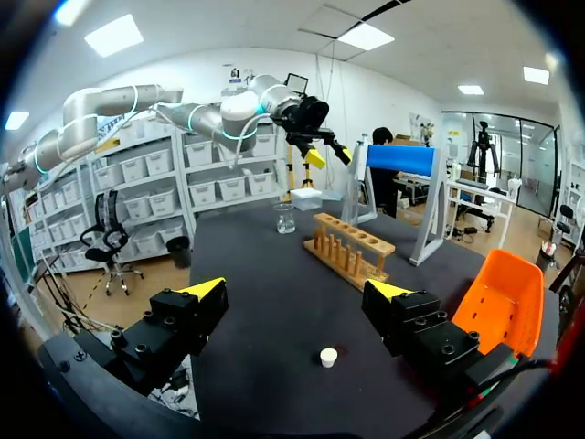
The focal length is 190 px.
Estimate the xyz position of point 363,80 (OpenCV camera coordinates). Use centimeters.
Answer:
(123.0, -245.1, 277.3)

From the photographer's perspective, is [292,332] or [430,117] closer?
[292,332]

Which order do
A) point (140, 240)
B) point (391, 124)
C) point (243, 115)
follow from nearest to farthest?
point (243, 115) → point (140, 240) → point (391, 124)

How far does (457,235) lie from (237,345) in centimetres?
269.2

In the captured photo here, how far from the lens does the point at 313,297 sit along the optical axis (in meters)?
0.338

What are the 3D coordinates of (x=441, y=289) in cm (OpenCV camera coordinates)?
(29.8, 15.6, 28.8)

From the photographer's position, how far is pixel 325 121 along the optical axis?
2717 millimetres

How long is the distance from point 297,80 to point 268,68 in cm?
90.2

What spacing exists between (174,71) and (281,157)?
6.368ft

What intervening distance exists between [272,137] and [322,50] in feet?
6.009

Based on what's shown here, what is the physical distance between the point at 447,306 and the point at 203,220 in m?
0.886

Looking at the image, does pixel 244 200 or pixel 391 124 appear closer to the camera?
pixel 244 200

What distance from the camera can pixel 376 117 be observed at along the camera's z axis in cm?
308.7

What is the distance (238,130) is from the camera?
0.475 m

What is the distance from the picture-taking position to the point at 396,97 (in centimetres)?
317.5

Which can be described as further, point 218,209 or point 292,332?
point 218,209

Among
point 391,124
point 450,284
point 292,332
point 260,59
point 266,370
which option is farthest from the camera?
point 391,124

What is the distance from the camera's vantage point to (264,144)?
1961mm

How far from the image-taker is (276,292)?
35.9cm

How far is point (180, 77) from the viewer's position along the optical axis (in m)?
1.688

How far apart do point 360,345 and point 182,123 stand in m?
0.819

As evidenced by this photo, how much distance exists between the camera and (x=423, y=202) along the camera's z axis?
310.6cm

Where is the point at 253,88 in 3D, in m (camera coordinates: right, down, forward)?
(-0.125, -0.364, 0.467)
